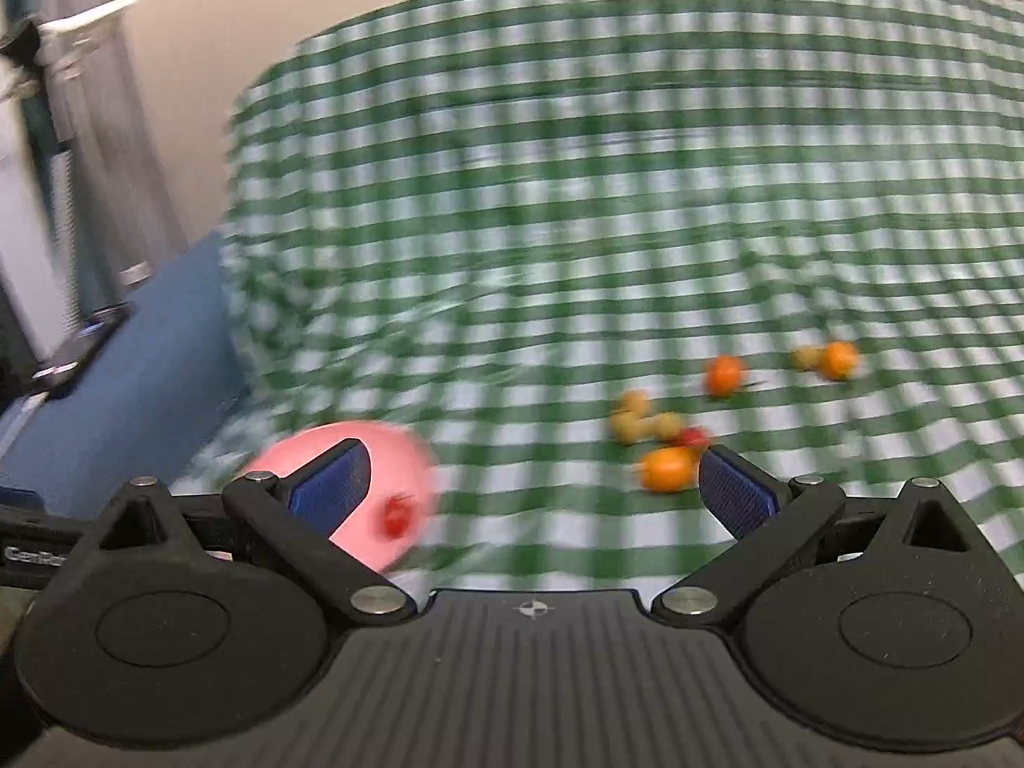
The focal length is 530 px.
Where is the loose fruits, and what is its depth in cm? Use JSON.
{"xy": [665, 468], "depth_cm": 38.8}
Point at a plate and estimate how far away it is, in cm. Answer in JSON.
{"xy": [400, 465], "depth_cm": 44.6}
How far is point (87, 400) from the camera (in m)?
0.35
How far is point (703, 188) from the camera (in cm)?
69.9
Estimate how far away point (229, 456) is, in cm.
44.4
